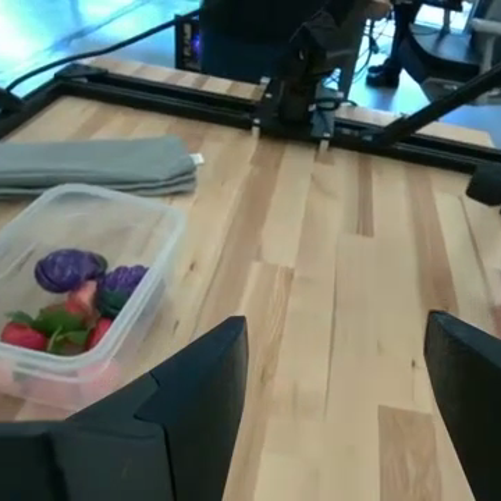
jaw tip to the tub at (x=52, y=299) distance (centimetres) ... 34
